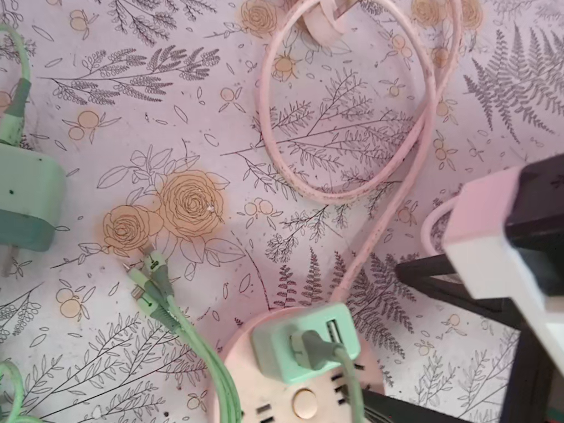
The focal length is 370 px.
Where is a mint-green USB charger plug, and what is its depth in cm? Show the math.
Pixel: (287, 363)
Endpoints: (256, 359), (355, 329)
Size in the image = √((355 - 256)² + (359 - 329)²) = 103 px
Physical size ≈ 5.3 cm
Distance from the camera = focal length × physical size / size in the image = 370 × 5.3 / 103 = 19.0 cm
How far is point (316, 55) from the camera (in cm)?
27.4
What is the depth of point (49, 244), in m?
0.203
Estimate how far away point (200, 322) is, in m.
0.223
